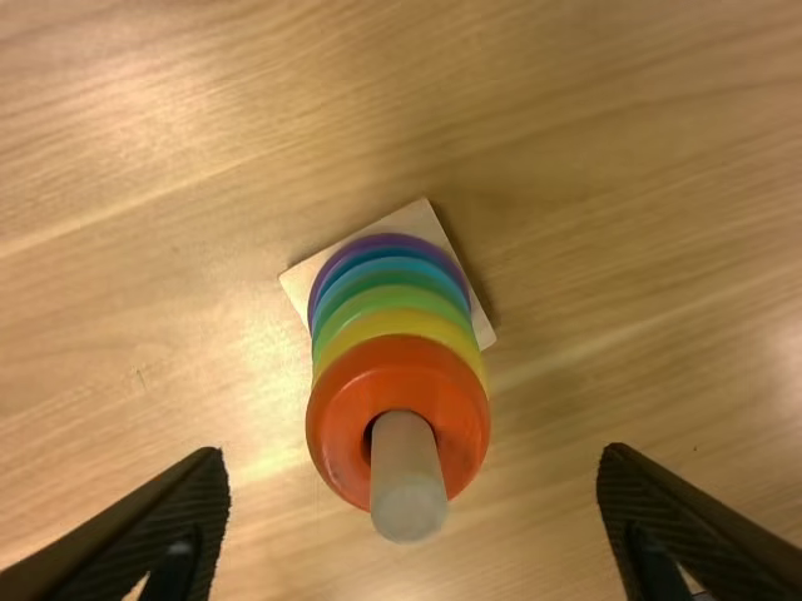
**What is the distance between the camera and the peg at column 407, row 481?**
3.5 in from the camera.

